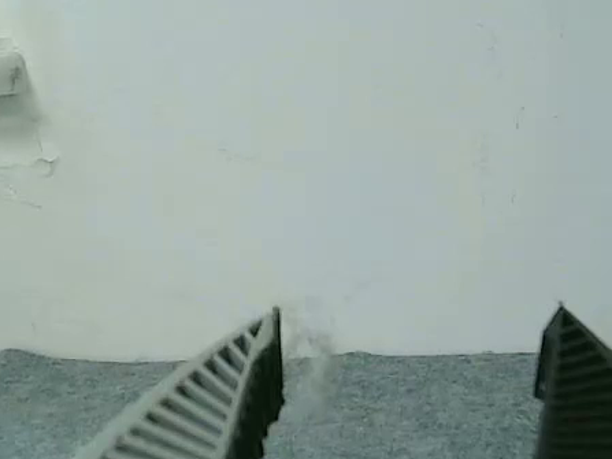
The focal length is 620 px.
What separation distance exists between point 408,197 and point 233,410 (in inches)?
15.25

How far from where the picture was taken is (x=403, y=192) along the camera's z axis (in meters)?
0.469

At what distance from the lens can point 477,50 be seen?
1.406ft

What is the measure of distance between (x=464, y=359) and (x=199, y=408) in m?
0.418

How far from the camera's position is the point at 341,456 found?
0.393 m

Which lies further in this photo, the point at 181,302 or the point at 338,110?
the point at 181,302

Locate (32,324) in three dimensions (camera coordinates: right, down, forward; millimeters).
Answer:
(-246, 85, 578)

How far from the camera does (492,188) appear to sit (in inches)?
17.86

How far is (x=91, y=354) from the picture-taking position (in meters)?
0.575

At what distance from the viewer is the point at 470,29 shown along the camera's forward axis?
1.396ft

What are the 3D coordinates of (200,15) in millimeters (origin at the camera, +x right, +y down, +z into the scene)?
(-78, -159, 464)

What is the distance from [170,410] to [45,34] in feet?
1.547

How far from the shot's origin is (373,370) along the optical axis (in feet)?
1.597

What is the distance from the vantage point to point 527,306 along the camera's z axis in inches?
18.63

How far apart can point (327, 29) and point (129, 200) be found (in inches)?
8.47

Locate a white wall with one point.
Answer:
(349, 93)

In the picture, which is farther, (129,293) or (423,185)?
(129,293)

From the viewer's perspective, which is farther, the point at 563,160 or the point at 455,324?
the point at 455,324
